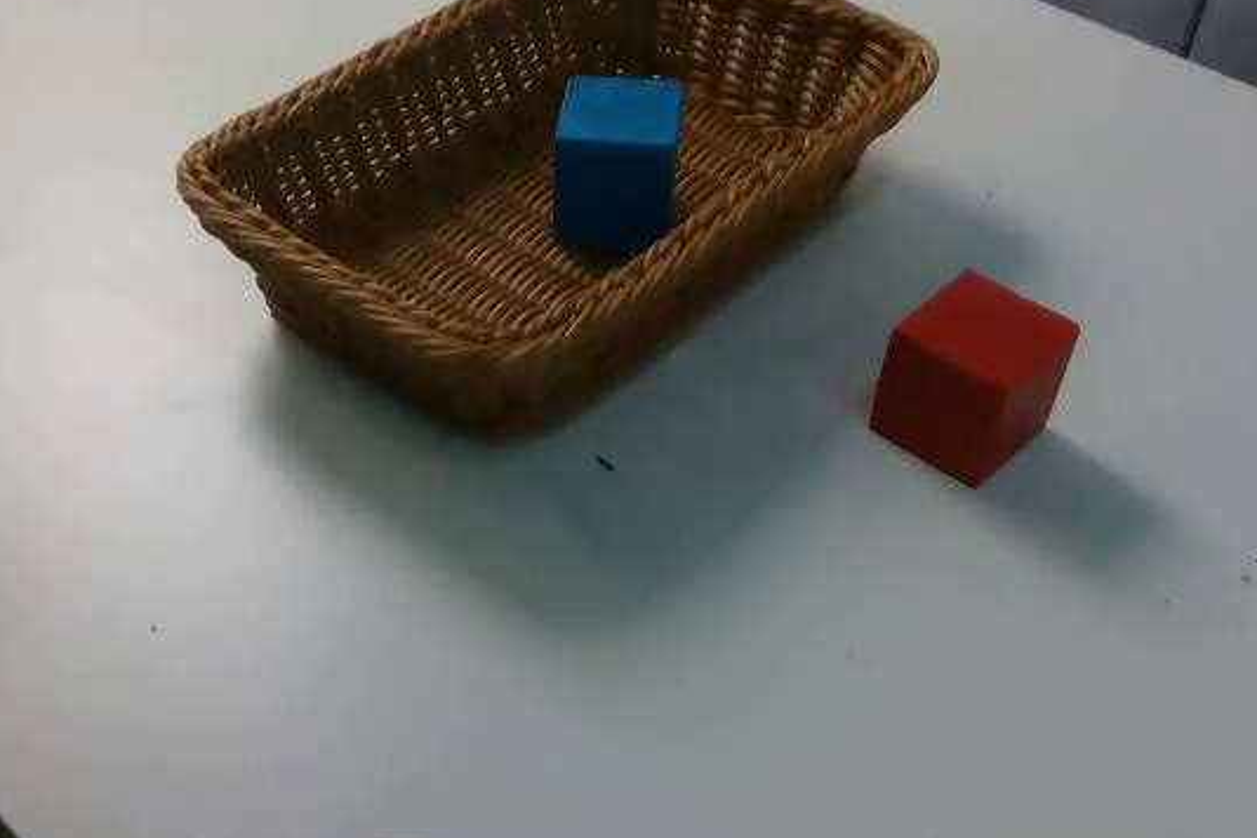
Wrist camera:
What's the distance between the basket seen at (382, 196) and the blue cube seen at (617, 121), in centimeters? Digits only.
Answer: 11.6
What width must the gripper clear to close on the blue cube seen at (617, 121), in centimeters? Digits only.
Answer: 4.8
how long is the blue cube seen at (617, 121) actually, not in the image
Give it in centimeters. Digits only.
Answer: 7.2
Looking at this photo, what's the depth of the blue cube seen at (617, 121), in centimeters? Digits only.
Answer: 59.2
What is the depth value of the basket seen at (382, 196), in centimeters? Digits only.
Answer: 64.5
